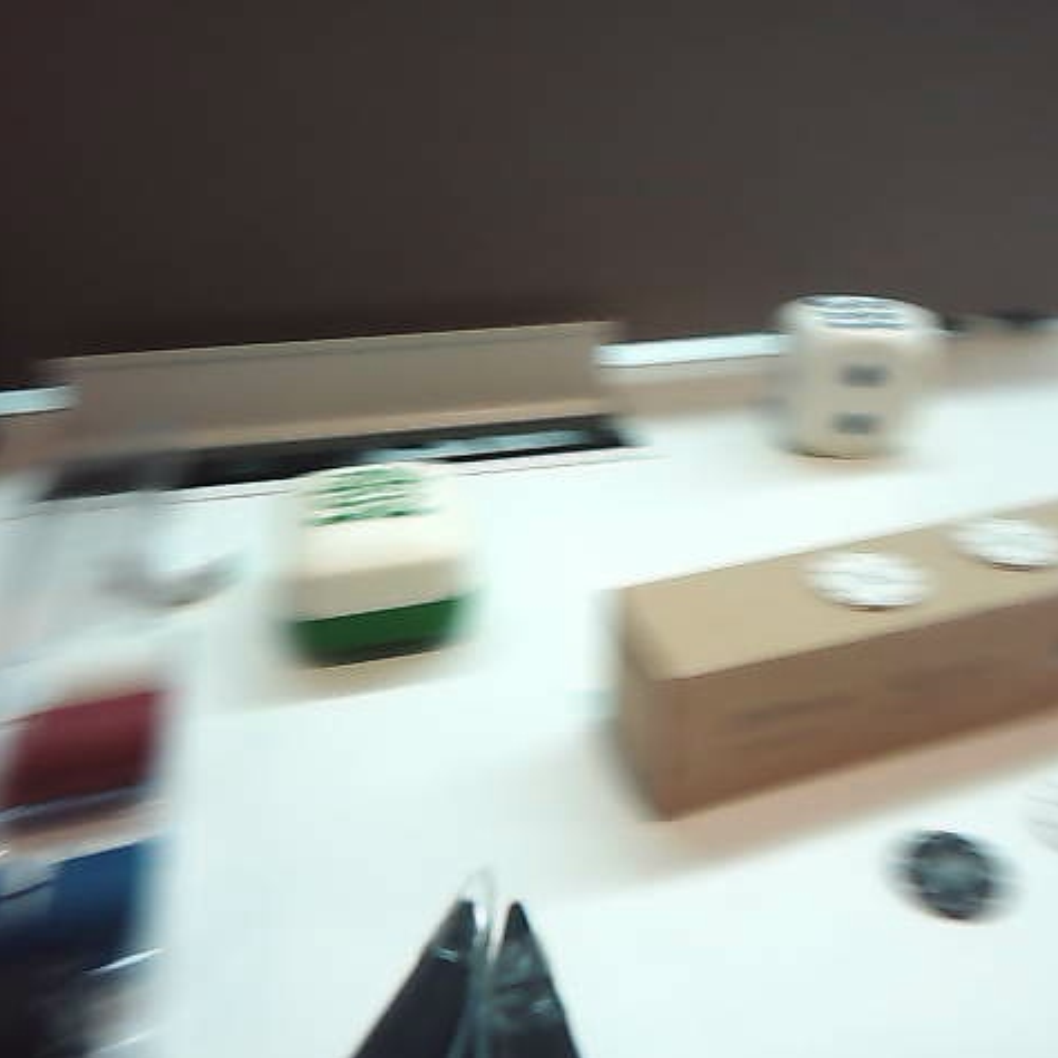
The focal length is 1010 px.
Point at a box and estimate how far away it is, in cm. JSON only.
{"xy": [755, 681], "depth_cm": 36.7}
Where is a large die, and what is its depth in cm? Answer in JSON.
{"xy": [860, 356], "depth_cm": 61.3}
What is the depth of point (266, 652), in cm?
48.1
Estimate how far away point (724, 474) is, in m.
0.629
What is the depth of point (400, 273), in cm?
69.8
